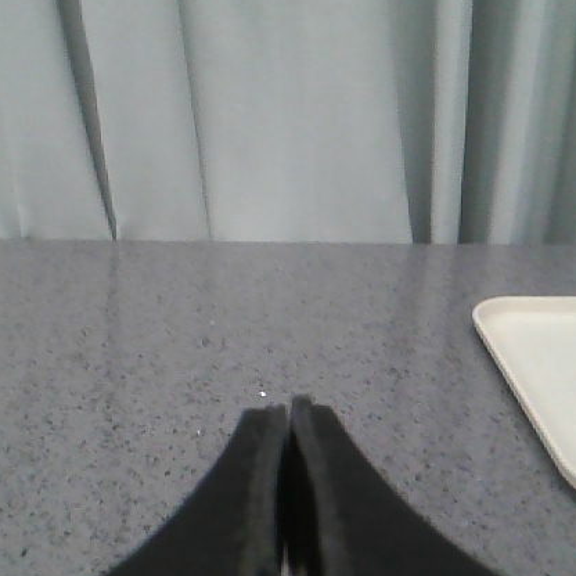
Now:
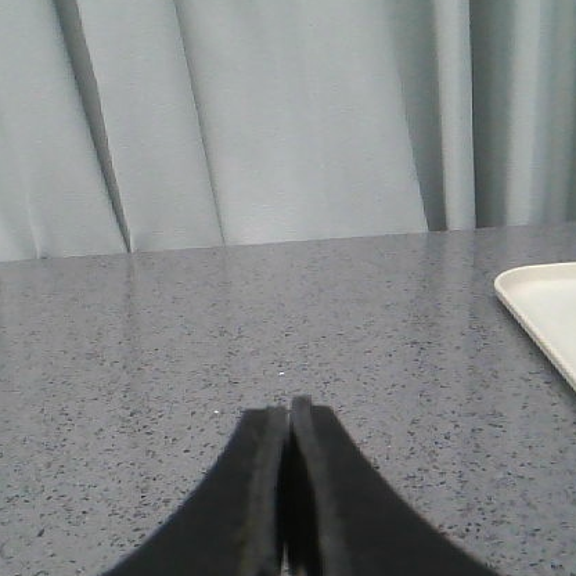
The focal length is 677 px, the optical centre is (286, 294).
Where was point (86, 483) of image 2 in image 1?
[69, 501]
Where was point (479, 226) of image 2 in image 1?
[462, 241]
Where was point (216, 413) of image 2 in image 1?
[198, 433]
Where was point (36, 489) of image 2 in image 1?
[19, 504]
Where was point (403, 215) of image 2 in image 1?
[389, 223]
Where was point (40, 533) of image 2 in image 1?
[24, 553]
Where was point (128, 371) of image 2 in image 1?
[111, 379]
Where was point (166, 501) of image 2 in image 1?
[147, 527]
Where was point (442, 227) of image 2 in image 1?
[426, 239]
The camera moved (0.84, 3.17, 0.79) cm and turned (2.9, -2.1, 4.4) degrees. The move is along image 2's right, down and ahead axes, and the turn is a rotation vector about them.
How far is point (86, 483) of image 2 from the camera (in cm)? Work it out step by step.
Match in image 1: (69, 501)
Lens distortion: small
With the camera's turn undone = (69, 501) rotated by (-2.9, 2.1, -4.4) degrees = (110, 552)
Shift in y = 552 − 483 = 69 px
Pixels from centre = 552 − 294 = 258 px
Depth = (focal length × move down − pixels from centre × move ahead) ÷ shift = (677 × 3.17 − 258 × 0.79) ÷ 69 = (2146.09 − 203.82) ÷ 69 = 1942.27 ÷ 69 = 28.1 cm
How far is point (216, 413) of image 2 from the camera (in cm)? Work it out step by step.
Match in image 1: (198, 433)
Lens distortion: small
With the camera's turn undone = (198, 433) rotated by (-2.9, 2.1, -4.4) degrees = (235, 474)
Shift in y = 474 − 413 = 61 px
Pixels from centre = 474 − 294 = 180 px
Depth = (focal length × move down − pixels from centre × move ahead) ÷ shift = (677 × 3.17 − 180 × 0.79) ÷ 61 = (2146.09 − 142.2) ÷ 61 = 2003.89 ÷ 61 = 32.9 cm
